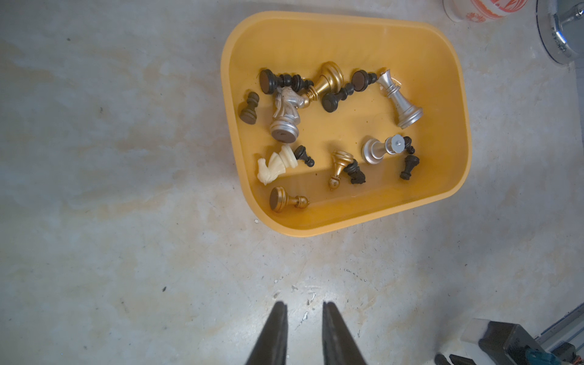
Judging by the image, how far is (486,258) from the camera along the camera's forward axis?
0.320m

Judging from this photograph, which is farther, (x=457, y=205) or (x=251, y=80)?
(x=457, y=205)

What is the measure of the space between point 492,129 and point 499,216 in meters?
0.133

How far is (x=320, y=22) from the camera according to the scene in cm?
16.7

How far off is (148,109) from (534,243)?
0.604 m

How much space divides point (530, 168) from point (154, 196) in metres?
0.571

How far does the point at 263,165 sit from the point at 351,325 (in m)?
0.204

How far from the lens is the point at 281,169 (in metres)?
0.206

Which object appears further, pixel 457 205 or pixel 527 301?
pixel 527 301

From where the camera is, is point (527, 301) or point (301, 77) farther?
point (527, 301)

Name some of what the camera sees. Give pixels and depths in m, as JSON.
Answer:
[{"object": "storage box", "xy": [348, 40], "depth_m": 0.194}]

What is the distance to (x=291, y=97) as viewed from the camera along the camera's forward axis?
0.208 m

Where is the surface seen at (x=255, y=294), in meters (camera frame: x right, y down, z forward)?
(-0.042, 0.101, 0.211)

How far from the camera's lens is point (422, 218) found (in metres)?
0.281

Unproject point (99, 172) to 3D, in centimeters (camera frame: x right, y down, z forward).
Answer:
(-16.7, -1.4, 17.2)

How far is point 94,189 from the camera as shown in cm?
17.1

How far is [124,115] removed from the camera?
0.179 m

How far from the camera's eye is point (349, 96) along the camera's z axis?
0.245 m
